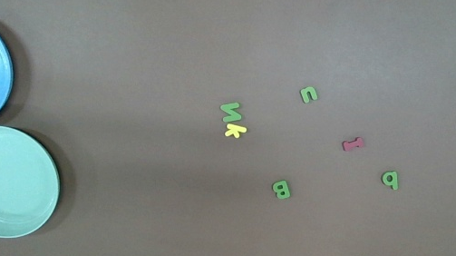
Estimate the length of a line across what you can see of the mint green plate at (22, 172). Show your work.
Real size ≈ 18.0 cm
Opposite edges: (23, 133), (23, 235)
Apparent size = 235 - 133 = 102 px
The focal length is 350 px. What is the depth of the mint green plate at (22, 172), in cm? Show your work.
Depth = focal length * real size / apparent size = 350 * 18.0 / 102 = 61.8 cm
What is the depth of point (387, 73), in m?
0.58
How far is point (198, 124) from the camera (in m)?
0.60
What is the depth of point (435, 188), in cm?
60.4
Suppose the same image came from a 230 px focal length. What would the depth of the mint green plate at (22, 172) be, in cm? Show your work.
Depth = focal length * real size / apparent size = 230 * 18.0 / 102 = 40.6 cm
